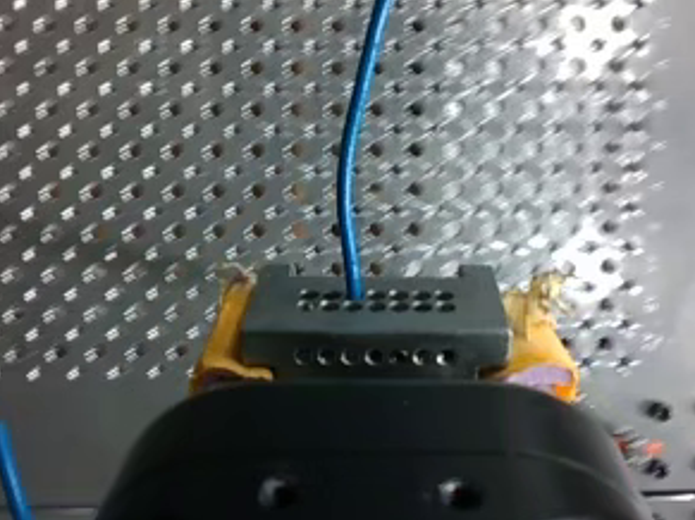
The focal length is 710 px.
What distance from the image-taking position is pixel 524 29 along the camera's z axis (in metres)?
0.35

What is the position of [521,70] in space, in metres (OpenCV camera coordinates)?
(0.087, -0.095, 0.356)

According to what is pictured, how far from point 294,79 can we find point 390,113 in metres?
0.05

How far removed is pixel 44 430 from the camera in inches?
14.58

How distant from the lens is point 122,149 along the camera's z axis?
361 mm

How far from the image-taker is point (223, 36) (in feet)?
1.17

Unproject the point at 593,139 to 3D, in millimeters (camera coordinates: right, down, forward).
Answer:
(125, -61, 359)

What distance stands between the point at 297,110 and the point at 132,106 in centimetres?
8.1

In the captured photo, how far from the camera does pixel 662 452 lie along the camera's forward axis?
370 mm

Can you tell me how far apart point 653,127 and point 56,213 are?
303 millimetres

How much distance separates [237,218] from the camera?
36.2 centimetres

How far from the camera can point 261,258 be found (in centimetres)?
36.4

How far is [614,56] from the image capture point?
356 mm

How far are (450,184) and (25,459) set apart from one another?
0.26m

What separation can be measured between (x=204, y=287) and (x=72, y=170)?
87mm

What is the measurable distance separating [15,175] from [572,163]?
0.28 meters

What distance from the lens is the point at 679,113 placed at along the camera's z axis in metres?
0.36

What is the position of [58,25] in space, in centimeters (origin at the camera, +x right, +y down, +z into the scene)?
(-14.0, -11.4, 35.6)
